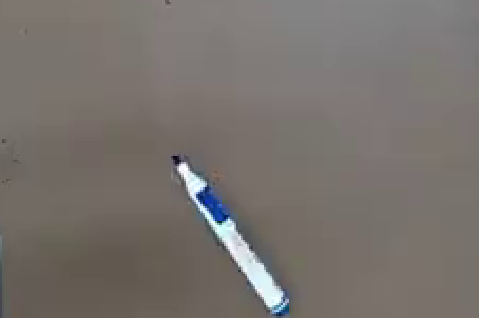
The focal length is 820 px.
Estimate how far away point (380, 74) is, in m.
0.59
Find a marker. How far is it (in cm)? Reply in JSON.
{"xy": [233, 236], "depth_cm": 58.3}
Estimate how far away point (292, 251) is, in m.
0.59
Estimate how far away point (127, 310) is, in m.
0.59
